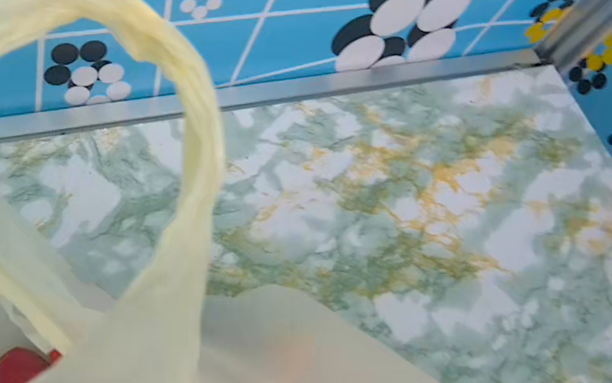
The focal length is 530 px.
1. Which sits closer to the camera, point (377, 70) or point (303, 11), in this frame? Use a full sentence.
In this photo, of point (377, 70) and point (303, 11), the one closer to the camera is point (303, 11).
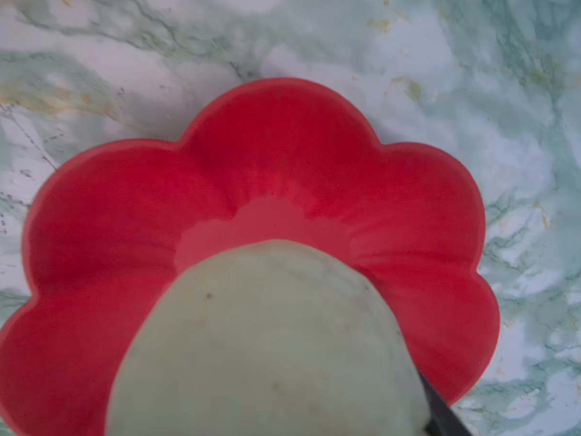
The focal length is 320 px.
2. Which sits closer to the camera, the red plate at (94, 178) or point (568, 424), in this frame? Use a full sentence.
In this photo, of the red plate at (94, 178) and point (568, 424), the one closer to the camera is the red plate at (94, 178).
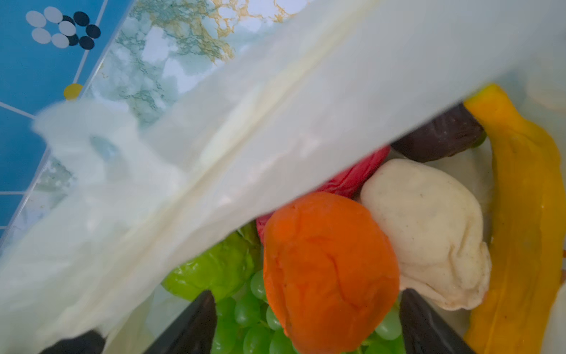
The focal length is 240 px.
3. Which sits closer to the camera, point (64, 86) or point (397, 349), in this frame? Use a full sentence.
In this photo, of point (64, 86) and point (397, 349), the one closer to the camera is point (397, 349).
